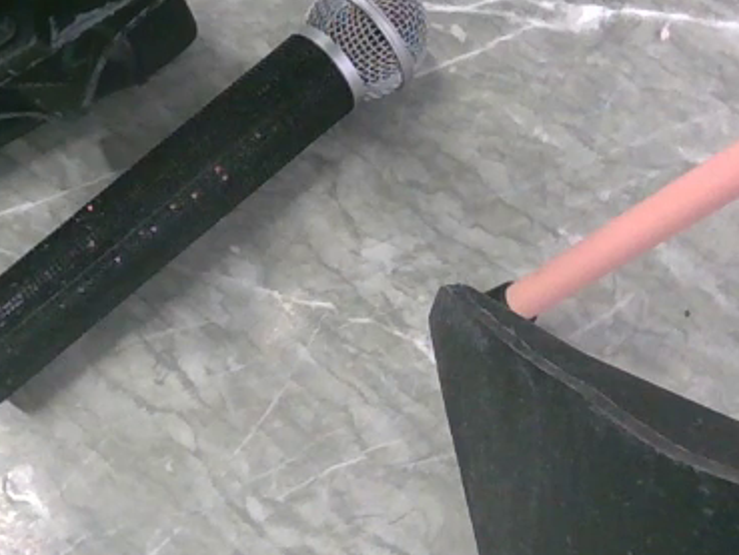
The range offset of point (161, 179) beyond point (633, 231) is 4.3 cm.
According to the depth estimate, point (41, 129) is 36.9 cm from the camera.
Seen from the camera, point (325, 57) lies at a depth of 33.4 cm.
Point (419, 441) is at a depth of 33.3 cm.
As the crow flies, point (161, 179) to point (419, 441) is 13.7 cm.
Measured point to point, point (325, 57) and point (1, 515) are 21.6 cm apart.
